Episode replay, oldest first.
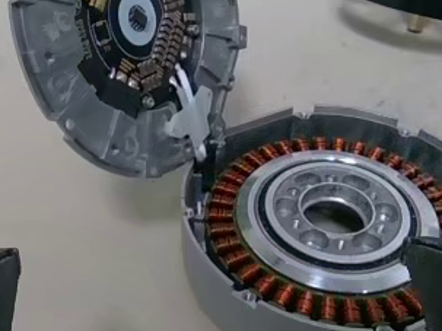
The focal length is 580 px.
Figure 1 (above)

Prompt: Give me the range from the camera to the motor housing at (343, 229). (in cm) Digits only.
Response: 18.5

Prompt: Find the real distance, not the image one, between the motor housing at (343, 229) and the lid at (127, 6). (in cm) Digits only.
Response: 9.4

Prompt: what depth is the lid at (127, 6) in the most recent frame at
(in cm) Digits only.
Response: 16.7

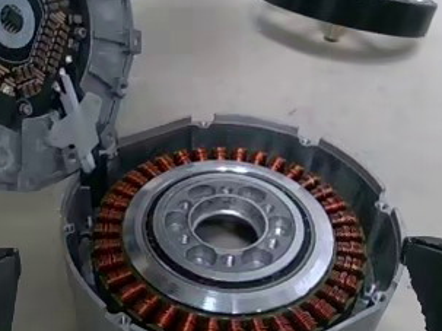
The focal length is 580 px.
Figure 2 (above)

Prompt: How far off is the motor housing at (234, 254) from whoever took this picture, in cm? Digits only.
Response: 15.3

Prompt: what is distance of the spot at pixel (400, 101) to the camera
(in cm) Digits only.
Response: 26.1

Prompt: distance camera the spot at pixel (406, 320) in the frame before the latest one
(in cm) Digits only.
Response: 15.1

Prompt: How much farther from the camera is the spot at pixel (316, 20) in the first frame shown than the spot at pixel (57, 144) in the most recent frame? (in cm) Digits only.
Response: 14.9

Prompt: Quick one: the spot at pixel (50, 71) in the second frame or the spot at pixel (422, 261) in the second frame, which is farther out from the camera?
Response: spot at pixel (50, 71) in the second frame

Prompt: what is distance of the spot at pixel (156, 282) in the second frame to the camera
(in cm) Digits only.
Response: 14.5

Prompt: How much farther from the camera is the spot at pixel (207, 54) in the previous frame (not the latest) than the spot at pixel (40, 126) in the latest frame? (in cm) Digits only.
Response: 3.5

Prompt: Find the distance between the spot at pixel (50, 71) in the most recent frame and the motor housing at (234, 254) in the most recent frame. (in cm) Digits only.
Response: 7.3

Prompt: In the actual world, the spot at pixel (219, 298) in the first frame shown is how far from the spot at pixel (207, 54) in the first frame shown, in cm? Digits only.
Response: 8.1

